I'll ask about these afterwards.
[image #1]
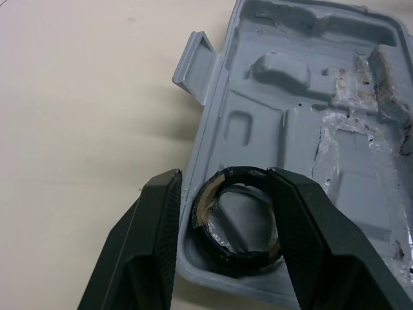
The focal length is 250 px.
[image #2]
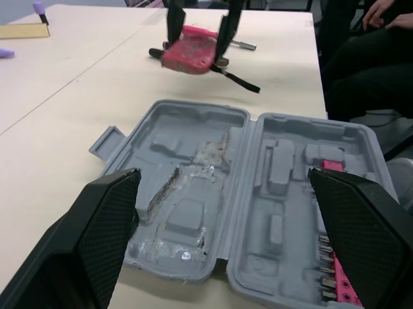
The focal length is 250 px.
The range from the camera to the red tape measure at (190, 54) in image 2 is 29.7cm.
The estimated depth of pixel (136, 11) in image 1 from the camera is 20.8cm.
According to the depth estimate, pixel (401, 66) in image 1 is 16.0cm from the camera.
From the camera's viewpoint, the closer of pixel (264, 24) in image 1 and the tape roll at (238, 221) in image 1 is the tape roll at (238, 221) in image 1.
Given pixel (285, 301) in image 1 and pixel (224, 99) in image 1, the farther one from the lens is pixel (224, 99) in image 1.
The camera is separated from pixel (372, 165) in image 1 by 13.5cm.
